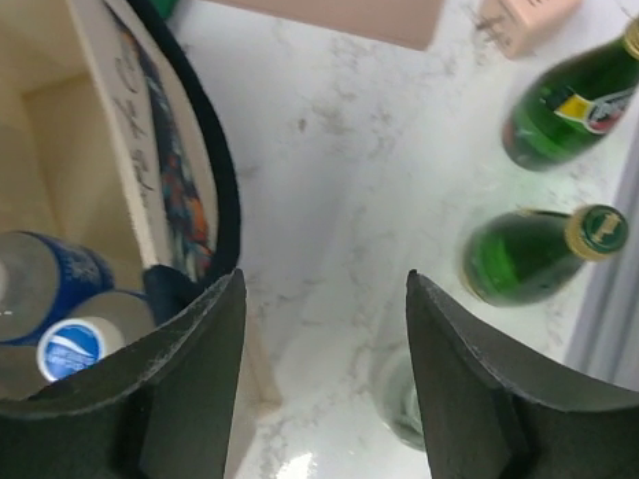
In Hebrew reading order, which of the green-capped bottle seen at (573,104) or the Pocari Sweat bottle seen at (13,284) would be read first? The green-capped bottle.
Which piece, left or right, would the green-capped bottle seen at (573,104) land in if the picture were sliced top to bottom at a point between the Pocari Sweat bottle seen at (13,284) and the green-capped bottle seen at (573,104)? Right.
